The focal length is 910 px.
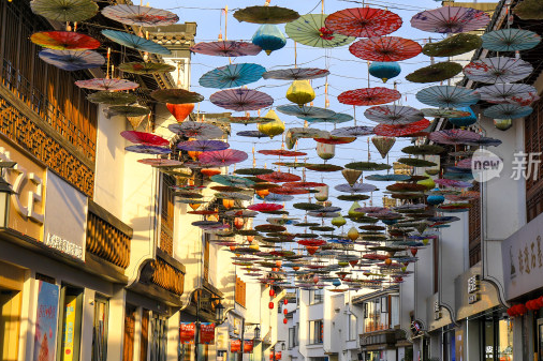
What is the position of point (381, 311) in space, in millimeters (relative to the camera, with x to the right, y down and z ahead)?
(8910, 10601, 73979)

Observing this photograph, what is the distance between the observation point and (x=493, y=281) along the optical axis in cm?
2335

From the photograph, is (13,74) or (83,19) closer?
(83,19)

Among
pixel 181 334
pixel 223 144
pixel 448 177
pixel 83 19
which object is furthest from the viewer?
pixel 181 334

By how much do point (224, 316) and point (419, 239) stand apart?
742 inches

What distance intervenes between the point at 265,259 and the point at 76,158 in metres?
25.5

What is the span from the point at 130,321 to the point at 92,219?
7441 mm

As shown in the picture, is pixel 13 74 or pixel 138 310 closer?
pixel 13 74

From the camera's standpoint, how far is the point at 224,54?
13.3m

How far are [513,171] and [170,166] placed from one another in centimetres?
821

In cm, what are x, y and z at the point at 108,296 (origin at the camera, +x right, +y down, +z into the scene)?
(-420, 299, 2367)

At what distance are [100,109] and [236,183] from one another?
385 centimetres

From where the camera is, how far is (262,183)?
2276cm

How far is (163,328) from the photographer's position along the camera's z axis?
1288 inches

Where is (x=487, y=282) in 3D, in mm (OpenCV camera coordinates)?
(5616, 2647, 23683)

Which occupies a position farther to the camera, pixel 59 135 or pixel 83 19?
pixel 59 135

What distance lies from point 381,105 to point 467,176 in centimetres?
631

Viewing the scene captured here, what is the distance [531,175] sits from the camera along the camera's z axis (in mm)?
20821

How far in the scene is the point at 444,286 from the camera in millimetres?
33886

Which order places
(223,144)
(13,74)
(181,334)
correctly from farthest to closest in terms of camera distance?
1. (181,334)
2. (223,144)
3. (13,74)

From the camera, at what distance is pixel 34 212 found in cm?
1535

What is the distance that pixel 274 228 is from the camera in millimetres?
29999

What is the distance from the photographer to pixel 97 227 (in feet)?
66.5
